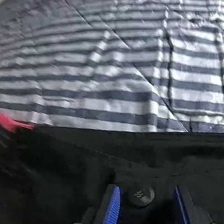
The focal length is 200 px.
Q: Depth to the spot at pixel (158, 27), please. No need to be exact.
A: 0.23 m.
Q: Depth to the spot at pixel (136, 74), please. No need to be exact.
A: 0.20 m.
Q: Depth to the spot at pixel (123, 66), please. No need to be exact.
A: 0.21 m.
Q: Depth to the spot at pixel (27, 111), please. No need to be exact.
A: 0.22 m.
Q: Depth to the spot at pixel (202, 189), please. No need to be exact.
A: 0.12 m.
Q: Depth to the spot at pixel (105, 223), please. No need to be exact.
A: 0.08 m.
